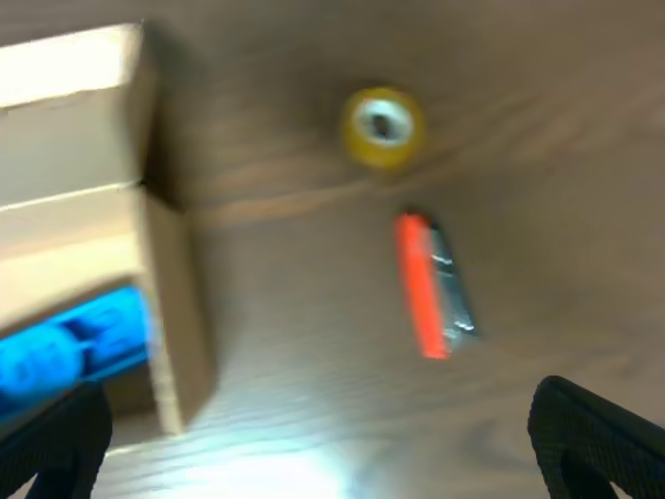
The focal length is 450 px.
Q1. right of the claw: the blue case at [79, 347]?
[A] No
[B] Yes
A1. [A] No

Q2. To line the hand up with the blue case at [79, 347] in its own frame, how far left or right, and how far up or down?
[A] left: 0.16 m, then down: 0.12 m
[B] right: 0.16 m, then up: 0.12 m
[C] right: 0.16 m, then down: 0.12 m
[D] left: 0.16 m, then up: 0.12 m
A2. [A] left: 0.16 m, then down: 0.12 m

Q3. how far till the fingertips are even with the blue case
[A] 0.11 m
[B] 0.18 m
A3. [B] 0.18 m

